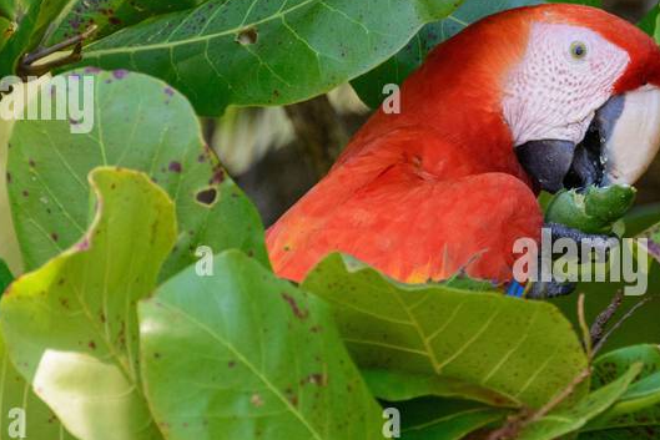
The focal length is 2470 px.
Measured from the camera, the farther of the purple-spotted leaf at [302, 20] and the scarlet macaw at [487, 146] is the scarlet macaw.
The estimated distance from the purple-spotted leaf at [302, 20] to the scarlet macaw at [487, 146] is 25.7 centimetres.
